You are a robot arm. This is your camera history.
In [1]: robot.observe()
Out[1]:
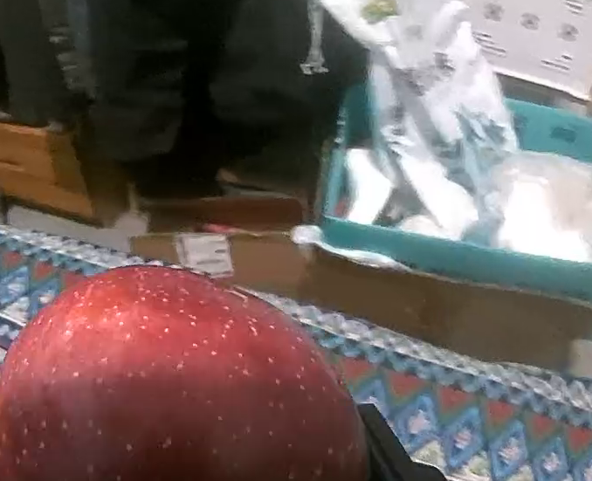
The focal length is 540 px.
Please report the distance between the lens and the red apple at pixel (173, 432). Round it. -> Approximately 7 cm
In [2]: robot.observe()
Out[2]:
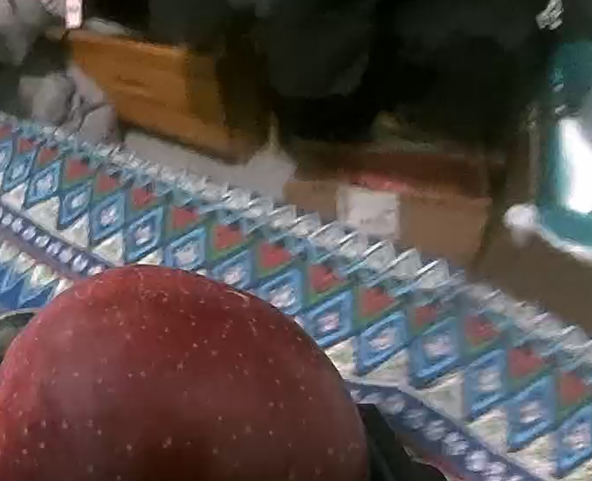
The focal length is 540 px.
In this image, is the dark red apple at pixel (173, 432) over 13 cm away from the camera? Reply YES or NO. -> NO
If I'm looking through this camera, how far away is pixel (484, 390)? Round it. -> Approximately 28 cm
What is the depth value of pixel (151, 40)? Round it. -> Approximately 81 cm
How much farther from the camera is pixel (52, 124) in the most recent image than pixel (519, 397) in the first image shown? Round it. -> 48 cm
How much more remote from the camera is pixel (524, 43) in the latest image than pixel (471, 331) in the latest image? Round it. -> Approximately 18 cm
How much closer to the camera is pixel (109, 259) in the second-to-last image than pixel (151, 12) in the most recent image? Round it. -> 17 cm
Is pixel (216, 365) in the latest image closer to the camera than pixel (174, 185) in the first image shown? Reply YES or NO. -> YES
